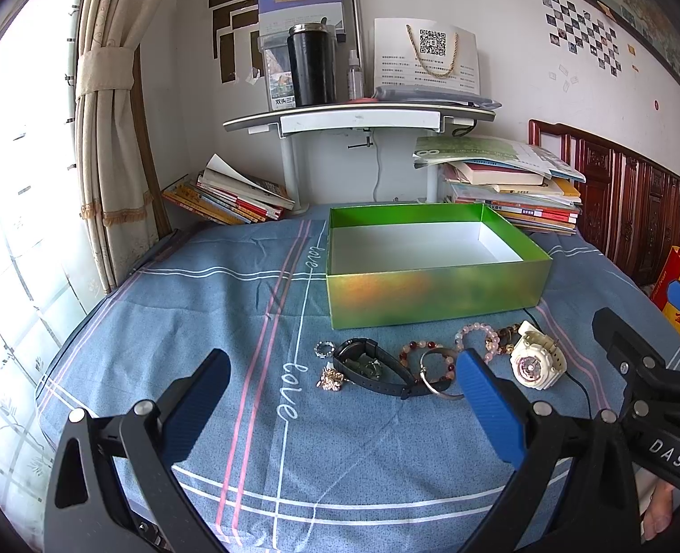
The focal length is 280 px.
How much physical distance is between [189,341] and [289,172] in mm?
462

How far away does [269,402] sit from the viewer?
23.1 centimetres

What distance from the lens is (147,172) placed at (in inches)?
18.40

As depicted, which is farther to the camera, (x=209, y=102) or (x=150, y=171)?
(x=209, y=102)

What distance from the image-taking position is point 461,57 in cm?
40.9

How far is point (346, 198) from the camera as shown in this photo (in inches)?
28.52

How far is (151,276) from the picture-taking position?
0.447m

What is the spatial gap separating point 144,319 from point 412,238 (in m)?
0.457

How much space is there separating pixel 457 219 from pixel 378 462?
404mm

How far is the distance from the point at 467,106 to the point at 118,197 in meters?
0.654

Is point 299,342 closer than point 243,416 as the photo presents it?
No

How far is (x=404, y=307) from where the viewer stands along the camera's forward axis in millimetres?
292

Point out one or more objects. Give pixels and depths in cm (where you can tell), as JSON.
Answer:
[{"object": "black watch", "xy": [371, 368], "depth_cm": 25.0}, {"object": "small ring", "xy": [324, 348]}, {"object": "cream watch", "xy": [537, 362], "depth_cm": 19.8}, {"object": "white shelf", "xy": [360, 115], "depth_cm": 35.8}, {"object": "gold brooch", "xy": [331, 381], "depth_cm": 24.2}, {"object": "empty green box", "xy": [436, 297], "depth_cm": 28.5}]

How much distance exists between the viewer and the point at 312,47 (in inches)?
13.10

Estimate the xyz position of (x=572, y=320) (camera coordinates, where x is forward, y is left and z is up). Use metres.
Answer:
(0.267, -0.310, -0.060)

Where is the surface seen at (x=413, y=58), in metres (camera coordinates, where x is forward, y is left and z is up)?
(0.419, -0.150, 0.445)

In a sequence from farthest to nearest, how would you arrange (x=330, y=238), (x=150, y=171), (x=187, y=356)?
(x=150, y=171) > (x=330, y=238) > (x=187, y=356)

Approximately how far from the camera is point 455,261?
41.4 cm
